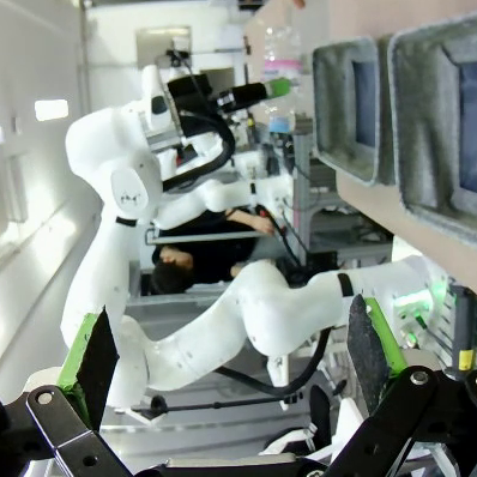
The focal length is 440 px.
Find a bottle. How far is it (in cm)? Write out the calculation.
Position in the image: (283, 40)
Edges: (262, 77), (299, 80)
Size in pixels = sqrt((299 - 262)^2 + (80 - 77)^2) = 37 px
Physical size: about 5.8 cm
Distance from the camera = focal length * physical size / size in pixels = 440 * 5.8 / 37 = 69.0 cm
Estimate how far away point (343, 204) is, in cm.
195.9
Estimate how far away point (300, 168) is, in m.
1.84
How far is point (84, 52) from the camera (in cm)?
603.8
